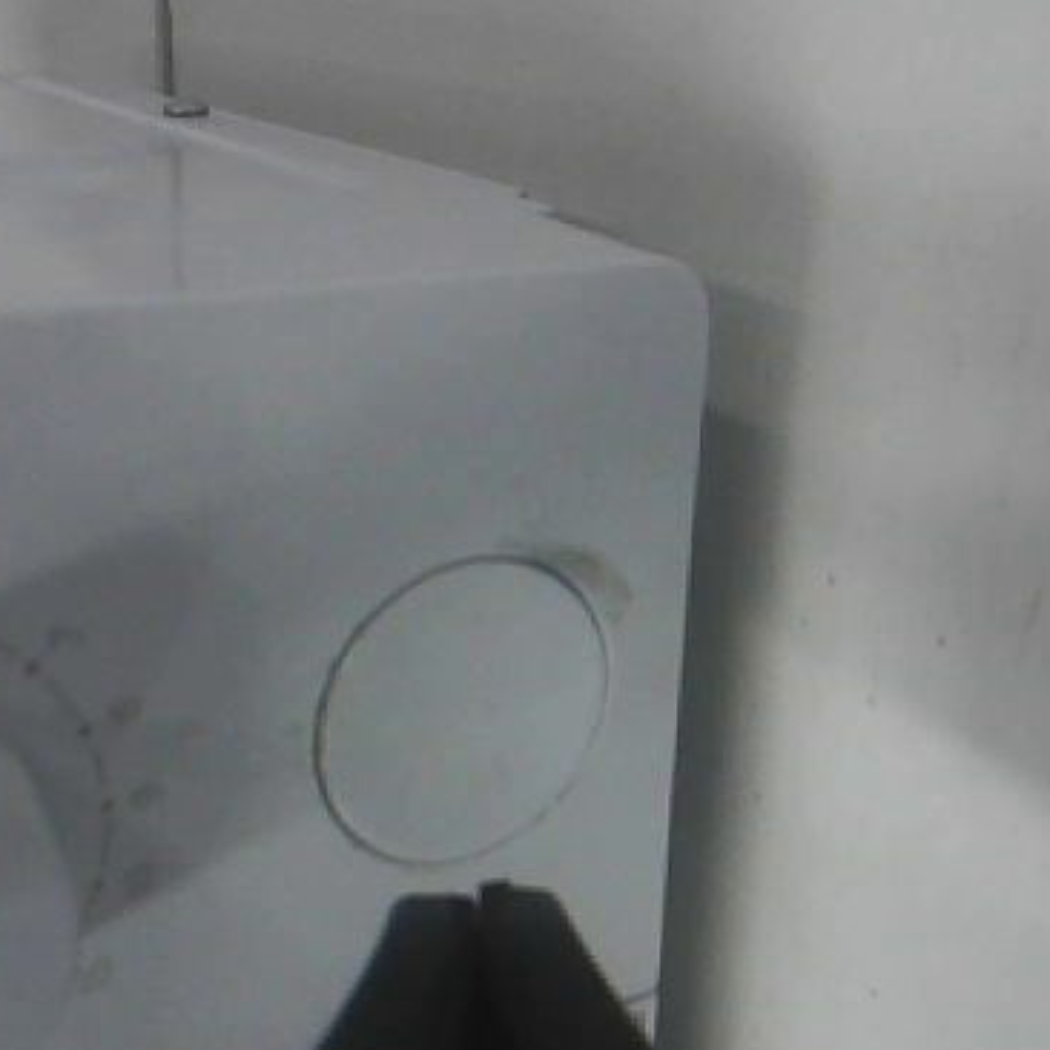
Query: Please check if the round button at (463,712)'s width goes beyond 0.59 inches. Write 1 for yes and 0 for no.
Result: 1
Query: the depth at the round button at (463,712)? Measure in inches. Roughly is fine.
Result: I'd say 6 inches.
